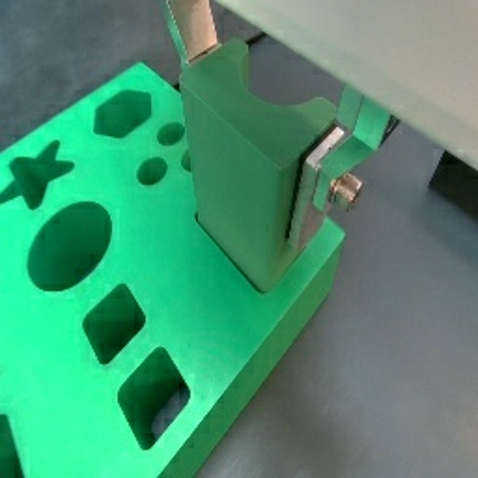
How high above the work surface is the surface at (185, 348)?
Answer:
Approx. 49 mm
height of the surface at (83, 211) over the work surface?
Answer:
Approx. 43 mm
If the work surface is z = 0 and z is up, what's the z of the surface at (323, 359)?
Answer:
Approx. 0 mm
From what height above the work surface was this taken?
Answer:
Approx. 183 mm
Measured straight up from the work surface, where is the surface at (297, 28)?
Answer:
Approx. 147 mm
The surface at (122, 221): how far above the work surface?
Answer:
Approx. 49 mm
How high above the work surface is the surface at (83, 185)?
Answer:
Approx. 49 mm
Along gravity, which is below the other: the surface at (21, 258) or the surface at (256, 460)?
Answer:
The surface at (256, 460)
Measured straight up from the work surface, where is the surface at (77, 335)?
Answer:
Approx. 49 mm
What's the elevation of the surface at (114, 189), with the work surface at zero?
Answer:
Approx. 49 mm
